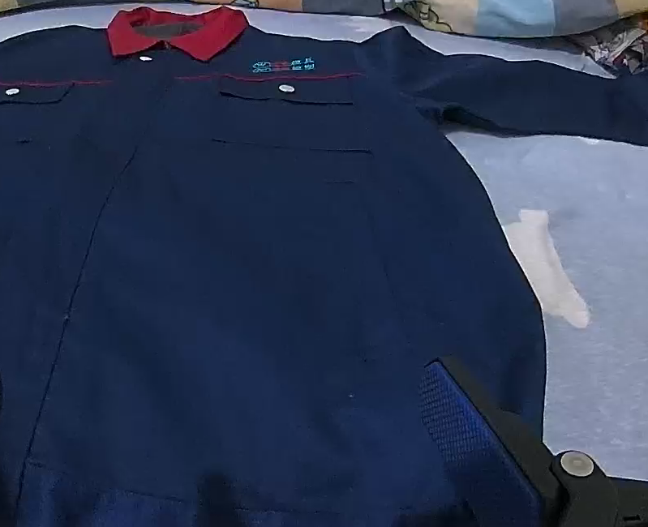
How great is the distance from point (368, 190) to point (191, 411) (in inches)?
5.78

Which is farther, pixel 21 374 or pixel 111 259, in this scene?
pixel 111 259

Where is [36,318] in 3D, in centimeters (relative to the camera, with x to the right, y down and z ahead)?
(-10.8, 2.3, 16.7)

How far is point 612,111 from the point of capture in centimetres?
43.6

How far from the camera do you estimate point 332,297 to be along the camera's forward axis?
19.7 centimetres

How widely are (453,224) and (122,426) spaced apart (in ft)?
0.566

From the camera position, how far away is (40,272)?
184 mm

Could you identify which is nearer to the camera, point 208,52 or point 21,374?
point 21,374

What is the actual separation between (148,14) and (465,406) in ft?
1.816

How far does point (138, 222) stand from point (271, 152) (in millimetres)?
93

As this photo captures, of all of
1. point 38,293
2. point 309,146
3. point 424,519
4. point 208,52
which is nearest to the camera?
point 424,519

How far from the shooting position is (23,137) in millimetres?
263

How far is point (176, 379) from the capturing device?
161 mm

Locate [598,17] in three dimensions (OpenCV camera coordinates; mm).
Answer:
(424, -329, 585)

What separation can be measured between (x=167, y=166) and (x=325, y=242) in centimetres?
9.8

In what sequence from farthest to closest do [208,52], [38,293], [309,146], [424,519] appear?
[208,52] → [309,146] → [38,293] → [424,519]

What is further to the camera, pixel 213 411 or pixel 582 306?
pixel 582 306

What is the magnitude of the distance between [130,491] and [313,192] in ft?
0.540

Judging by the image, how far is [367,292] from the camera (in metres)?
0.201

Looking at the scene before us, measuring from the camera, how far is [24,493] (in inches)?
4.88

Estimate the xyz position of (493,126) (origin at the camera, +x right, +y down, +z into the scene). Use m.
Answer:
(0.132, -0.098, 0.354)

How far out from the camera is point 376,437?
15.6 centimetres

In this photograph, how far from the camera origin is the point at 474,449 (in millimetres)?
91
